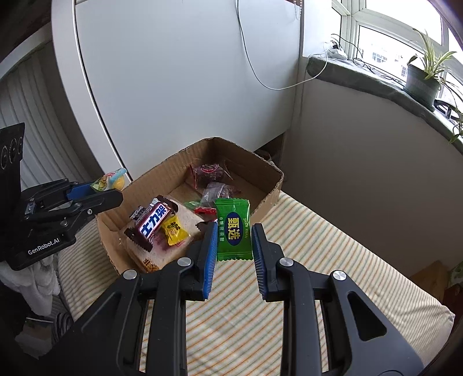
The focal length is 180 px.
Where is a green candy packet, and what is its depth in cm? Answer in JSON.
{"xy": [233, 230], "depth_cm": 11.6}
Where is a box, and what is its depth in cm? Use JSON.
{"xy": [266, 202], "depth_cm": 23.1}
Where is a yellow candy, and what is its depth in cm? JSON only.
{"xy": [173, 231], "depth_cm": 20.7}
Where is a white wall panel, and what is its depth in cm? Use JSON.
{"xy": [174, 72], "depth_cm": 27.5}
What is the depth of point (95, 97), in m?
0.197
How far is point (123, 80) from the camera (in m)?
0.217
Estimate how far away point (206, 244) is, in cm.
8.9
